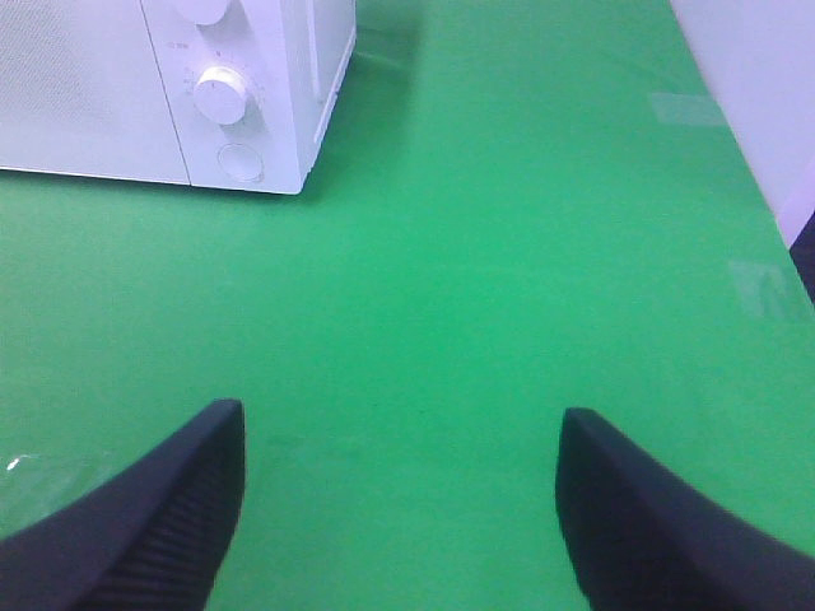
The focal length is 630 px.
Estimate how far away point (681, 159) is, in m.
0.597
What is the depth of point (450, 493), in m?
0.368
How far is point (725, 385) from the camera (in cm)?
42.5
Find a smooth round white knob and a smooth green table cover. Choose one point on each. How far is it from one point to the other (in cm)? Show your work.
Smooth round white knob: at (219, 94), depth ≈ 44.0 cm
Smooth green table cover: at (511, 247), depth ≈ 51.1 cm
Offset across the image ≈ 23.5 cm
Depth offset = 51.1 - 44.0 = 7.1 cm
Distance = sqrt(offset across the image^2 + depth offset^2) = sqrt(23.5^2 + 7.1^2) = 24.5 cm
